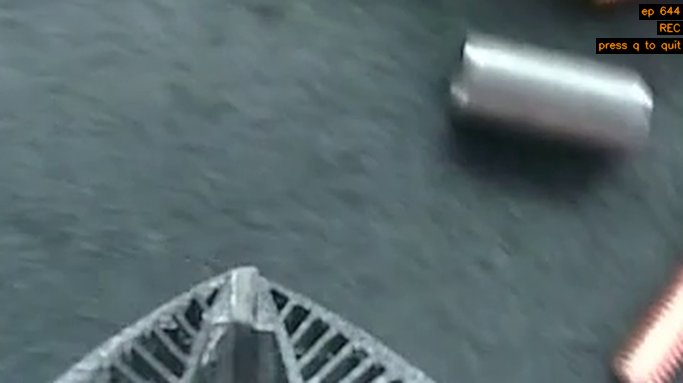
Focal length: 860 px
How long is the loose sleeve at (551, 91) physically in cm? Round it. 4 centimetres
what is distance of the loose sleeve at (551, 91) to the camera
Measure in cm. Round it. 15 centimetres
